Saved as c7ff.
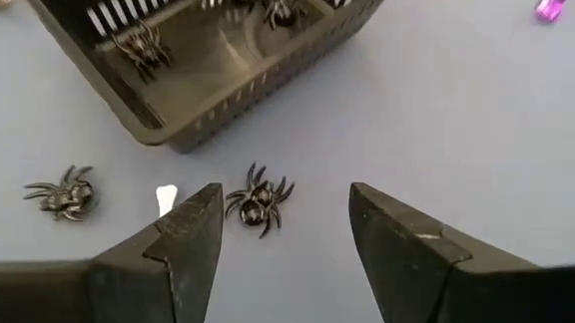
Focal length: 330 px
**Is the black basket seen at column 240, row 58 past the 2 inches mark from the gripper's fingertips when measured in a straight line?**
Yes.

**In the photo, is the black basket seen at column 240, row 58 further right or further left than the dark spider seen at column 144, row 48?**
Right.

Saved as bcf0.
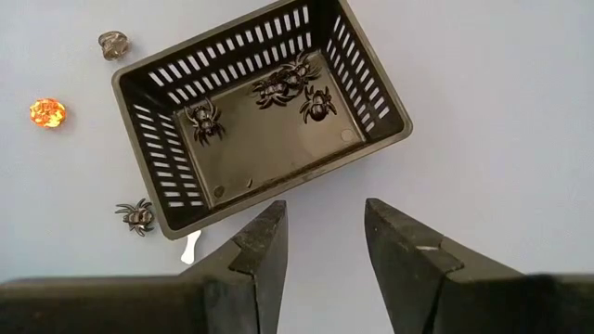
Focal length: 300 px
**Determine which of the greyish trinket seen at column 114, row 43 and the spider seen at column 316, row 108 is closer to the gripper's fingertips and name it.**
The spider.

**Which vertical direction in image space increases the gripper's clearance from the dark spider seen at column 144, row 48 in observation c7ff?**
Down.

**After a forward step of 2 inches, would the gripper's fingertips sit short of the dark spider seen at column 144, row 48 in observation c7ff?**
Yes.

